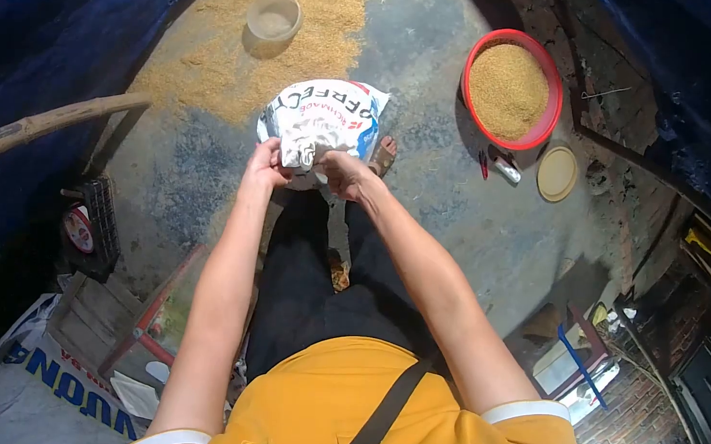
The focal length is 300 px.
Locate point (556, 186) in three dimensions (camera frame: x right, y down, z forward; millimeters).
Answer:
(979, -179, 1190)

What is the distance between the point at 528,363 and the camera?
1804mm

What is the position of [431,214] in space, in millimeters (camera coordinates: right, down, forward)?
(320, -34, 1228)

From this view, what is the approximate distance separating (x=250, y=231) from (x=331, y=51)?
796 mm

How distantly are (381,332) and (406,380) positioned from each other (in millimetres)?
132

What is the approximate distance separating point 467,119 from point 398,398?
3.566ft

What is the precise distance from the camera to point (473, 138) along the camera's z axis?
3.605ft

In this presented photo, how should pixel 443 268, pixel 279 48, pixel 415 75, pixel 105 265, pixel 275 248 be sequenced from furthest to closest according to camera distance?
pixel 105 265 > pixel 415 75 > pixel 279 48 > pixel 275 248 > pixel 443 268

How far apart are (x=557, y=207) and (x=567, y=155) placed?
0.911ft

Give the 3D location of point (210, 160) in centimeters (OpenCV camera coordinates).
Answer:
(-57.2, -24.6, 105.7)

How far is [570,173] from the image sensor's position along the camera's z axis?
116.8cm

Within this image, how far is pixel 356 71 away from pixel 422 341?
91.0cm

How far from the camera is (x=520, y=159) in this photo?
112.7cm

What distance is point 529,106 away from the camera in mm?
940

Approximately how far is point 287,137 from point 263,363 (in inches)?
14.34

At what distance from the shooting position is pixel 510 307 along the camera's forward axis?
1488 mm

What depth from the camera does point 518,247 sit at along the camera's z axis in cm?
132.9

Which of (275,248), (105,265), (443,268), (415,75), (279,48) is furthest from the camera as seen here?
(105,265)

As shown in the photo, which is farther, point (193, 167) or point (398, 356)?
point (193, 167)

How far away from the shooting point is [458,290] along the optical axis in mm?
325

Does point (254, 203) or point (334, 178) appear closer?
point (254, 203)

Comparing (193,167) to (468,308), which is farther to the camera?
(193,167)

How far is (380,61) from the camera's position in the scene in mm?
944
